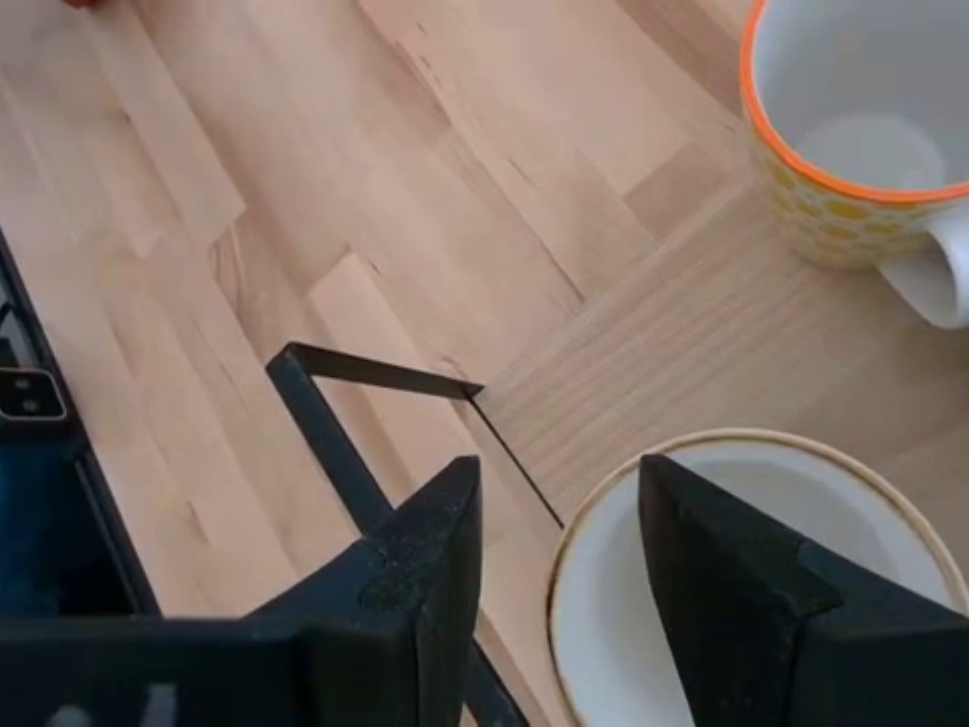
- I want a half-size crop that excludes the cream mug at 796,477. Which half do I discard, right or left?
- right
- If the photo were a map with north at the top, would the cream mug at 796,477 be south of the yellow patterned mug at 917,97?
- yes
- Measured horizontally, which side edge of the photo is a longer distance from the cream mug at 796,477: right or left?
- left
